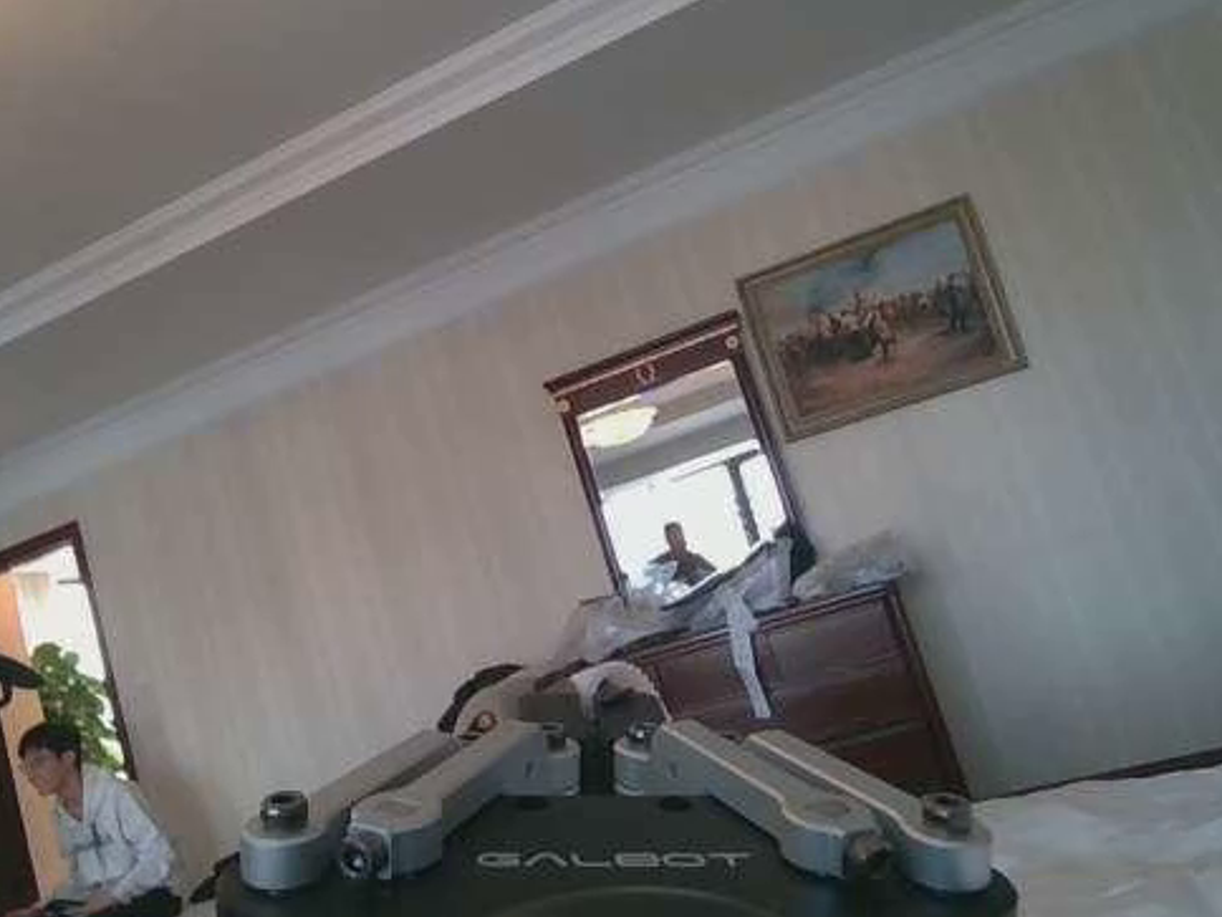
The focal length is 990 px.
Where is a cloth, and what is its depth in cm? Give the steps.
Location: (119, 852)
Edge pixels: (114, 775), (118, 897)
Size in the image = sqrt((118 - 114)^2 + (897 - 775)^2) = 122 px
True size: about 43.2 cm
Distance = focal length * true size / size in the image = 990 * 43.2 / 122 = 350.6 cm
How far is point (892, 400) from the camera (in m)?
3.372
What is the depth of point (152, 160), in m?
2.863
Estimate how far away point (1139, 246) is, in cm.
313.1
